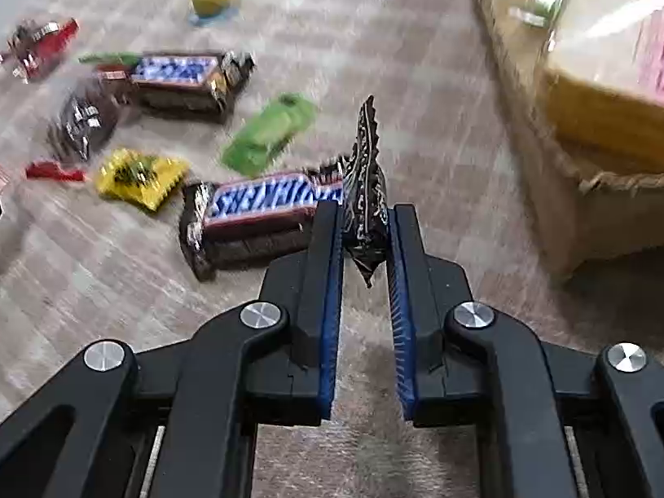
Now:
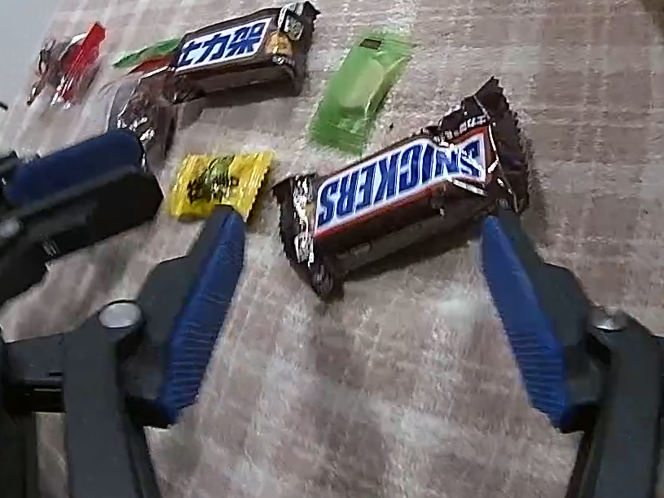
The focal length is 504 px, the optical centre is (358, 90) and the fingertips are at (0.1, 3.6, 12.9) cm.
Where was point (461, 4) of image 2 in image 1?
[364, 89]
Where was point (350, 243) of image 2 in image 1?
[229, 237]
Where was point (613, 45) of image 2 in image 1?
[469, 145]
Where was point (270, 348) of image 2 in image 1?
[147, 307]
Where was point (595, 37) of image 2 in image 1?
[457, 137]
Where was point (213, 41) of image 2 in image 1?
[167, 64]
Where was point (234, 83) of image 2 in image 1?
[174, 102]
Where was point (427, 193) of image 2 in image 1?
[294, 212]
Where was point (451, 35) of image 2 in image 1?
[349, 110]
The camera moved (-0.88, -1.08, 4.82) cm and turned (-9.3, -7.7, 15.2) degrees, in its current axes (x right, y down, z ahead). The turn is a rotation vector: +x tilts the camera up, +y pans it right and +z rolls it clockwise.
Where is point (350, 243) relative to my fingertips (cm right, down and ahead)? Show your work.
Same point in image 1: (229, 237)
Lens distortion: too large to triangulate
Depth ≈ 13.6 cm
Right of the camera ≈ -0.2 cm
Down from the camera ≈ 4.3 cm
From the fingertips = (right, down, depth) - fingertips = (-0.2, 4.3, 13.6) - (0.1, 3.6, 12.9) = (-0.3, 0.7, 0.7) cm
Between the fingers? yes
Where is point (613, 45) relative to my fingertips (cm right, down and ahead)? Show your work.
Same point in image 1: (469, 145)
Lens distortion: too large to triangulate
Depth ≈ 14.1 cm
Right of the camera ≈ 7.9 cm
Down from the camera ≈ -1.4 cm
From the fingertips = (right, down, depth) - fingertips = (7.9, -1.4, 14.1) - (0.1, 3.6, 12.9) = (7.8, -5.0, 1.2) cm
Between the fingers? no
